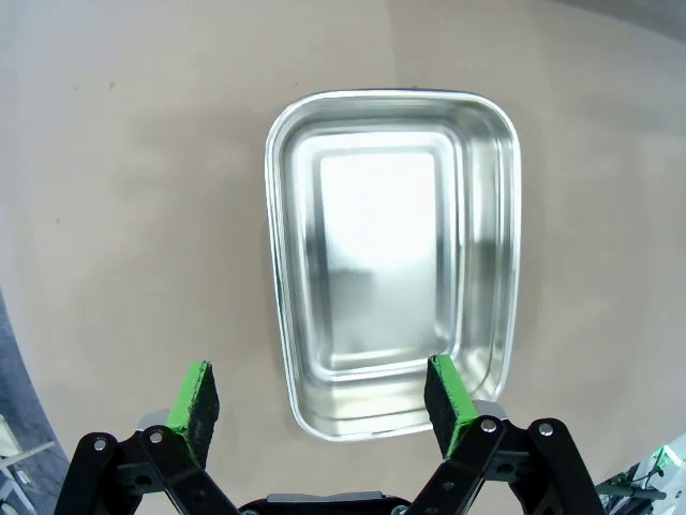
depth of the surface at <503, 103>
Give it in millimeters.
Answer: roughly 224 mm
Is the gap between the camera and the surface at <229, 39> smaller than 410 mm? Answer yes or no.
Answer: yes
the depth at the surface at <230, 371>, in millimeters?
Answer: roughly 253 mm
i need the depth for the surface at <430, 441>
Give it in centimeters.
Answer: roughly 28.5 cm
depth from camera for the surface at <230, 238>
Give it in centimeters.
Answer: roughly 23.0 cm
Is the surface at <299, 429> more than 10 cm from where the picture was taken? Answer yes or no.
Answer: yes
